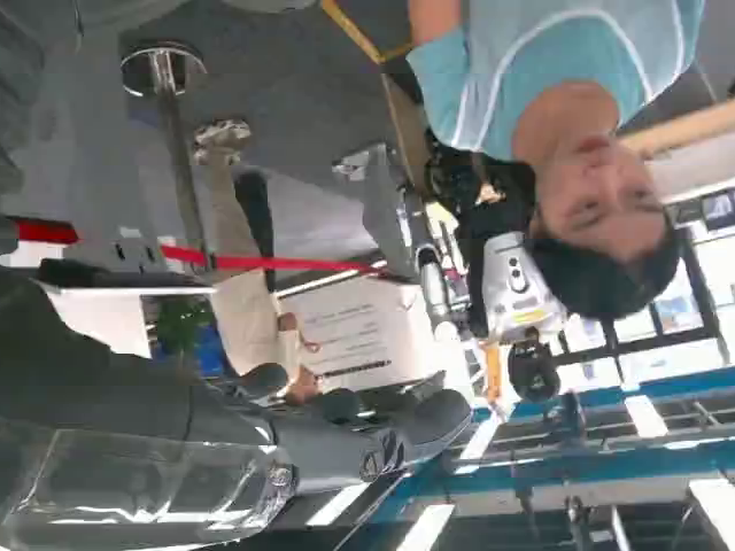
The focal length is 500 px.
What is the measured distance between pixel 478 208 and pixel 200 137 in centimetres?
165.0

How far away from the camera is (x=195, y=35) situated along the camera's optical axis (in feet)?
6.332

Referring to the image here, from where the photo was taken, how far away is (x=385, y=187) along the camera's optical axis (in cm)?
373.5

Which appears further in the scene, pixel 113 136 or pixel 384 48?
pixel 384 48

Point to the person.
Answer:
(552, 115)

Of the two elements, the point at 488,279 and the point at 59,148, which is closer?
the point at 59,148

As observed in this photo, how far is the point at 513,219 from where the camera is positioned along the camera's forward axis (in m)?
1.877

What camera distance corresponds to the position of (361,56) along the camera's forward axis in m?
2.415

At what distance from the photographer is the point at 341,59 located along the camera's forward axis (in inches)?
93.79

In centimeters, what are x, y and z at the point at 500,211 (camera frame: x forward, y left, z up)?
(189.4, -49.9, 24.0)

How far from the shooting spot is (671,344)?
7252 millimetres

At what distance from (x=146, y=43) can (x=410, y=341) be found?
6.722 m

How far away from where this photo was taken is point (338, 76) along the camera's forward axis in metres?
2.532

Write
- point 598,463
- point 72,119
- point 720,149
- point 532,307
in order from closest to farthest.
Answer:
point 72,119
point 532,307
point 720,149
point 598,463

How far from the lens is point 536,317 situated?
1.818 m

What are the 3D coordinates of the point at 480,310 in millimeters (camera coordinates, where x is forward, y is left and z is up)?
(1892, -425, -132)

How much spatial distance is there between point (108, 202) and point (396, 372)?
7.154 m

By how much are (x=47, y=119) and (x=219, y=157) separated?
1655 millimetres
